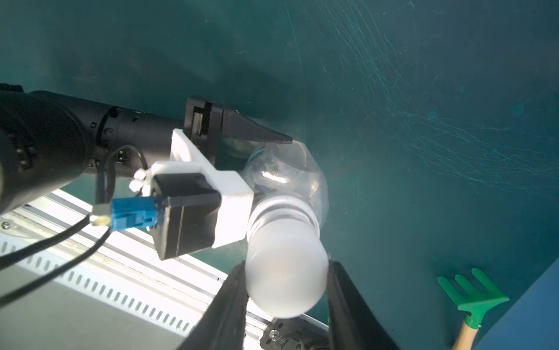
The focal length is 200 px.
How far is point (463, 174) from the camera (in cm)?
28.2
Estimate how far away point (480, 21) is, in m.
0.237
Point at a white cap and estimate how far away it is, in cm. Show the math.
Position in the image: (286, 267)
Edges: (245, 263), (327, 272)
Apparent size = √((327 − 245)² + (272 − 263)²) = 82 px
True size ≈ 3.7 cm
Depth = focal length × true size ÷ apparent size = 200 × 3.7 ÷ 82 = 9.0 cm
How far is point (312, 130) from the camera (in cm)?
25.4
